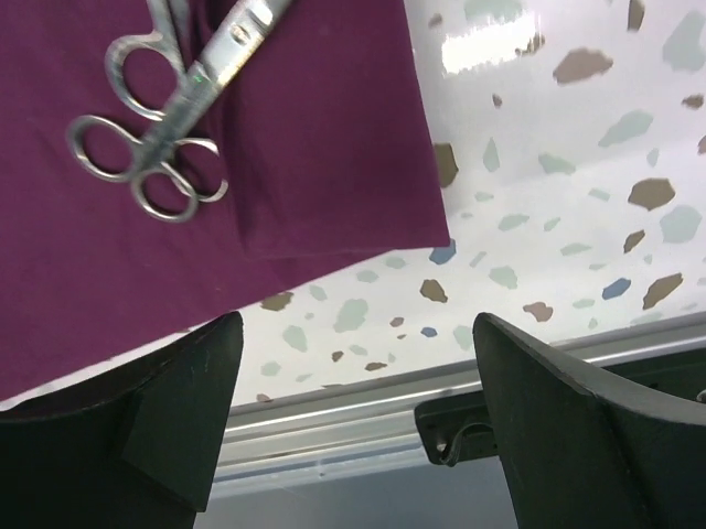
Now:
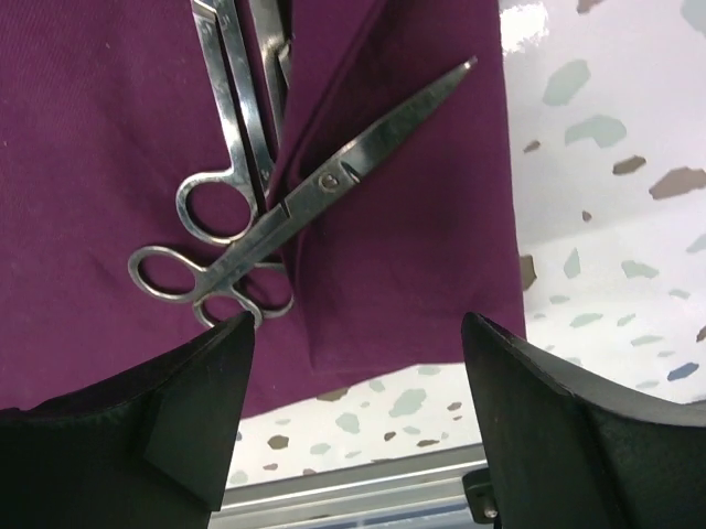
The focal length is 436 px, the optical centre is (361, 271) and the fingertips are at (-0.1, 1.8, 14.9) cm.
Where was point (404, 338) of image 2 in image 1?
[337, 234]
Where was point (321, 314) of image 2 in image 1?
[248, 192]
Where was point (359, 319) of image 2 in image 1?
[287, 202]
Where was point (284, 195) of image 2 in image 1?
[199, 50]
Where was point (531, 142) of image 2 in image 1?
[433, 16]
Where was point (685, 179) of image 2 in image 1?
[585, 62]
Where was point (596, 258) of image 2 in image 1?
[513, 150]
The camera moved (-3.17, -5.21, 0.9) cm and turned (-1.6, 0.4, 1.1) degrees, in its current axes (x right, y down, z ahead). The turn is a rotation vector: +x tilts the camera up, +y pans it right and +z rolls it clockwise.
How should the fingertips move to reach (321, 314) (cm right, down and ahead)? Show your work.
In image 1: (248, 192)
Lens distortion: small
Corrected for the turn = (248, 192) rotated by (1.6, -0.4, -1.1) degrees = (242, 181)
Parallax in y = 181 - 314 = -133 px
Pixels from centre = 181 - 271 = -90 px
Depth = (focal length * move down - pixels from centre * move ahead) / parallax = (436 * (-5.21) - (-90) * 0.9) / (-133) = (-2271.56 - (-81)) / (-133) = -2190.56 / (-133) = 16.5 cm
Right of the camera = (x - centre x) * depth / focal length = (321 - 361) * 16.5 / 436 = -1.5 cm
Down from the camera = (y - centre y) * depth / focal length = (314 - 271) * 16.5 / 436 = 1.6 cm
Offset = (right, down, depth) - fingertips = (-1.5, 1.6, 16.5) - (-0.1, 1.8, 14.9) = (-1.4, -0.2, 1.6) cm
Between the fingers? maybe
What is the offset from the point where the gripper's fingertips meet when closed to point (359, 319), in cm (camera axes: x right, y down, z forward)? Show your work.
In image 1: (287, 202)
Lens distortion: small
Corrected for the turn = (287, 202) rotated by (1.6, -0.4, -1.1) degrees = (282, 191)
Parallax in y = 191 - 319 = -128 px
Pixels from centre = 191 - 271 = -80 px
Depth = (focal length * move down - pixels from centre * move ahead) / parallax = (436 * (-5.21) - (-80) * 0.9) / (-128) = (-2271.56 - (-72)) / (-128) = -2199.56 / (-128) = 17.2 cm
Right of the camera = (x - centre x) * depth / focal length = (359 - 361) * 17.2 / 436 = -0.1 cm
Down from the camera = (y - centre y) * depth / focal length = (319 - 271) * 17.2 / 436 = 1.9 cm
Offset = (right, down, depth) - fingertips = (-0.1, 1.9, 17.2) - (-0.1, 1.8, 14.9) = (0.0, 0.1, 2.3) cm
Between the fingers? maybe
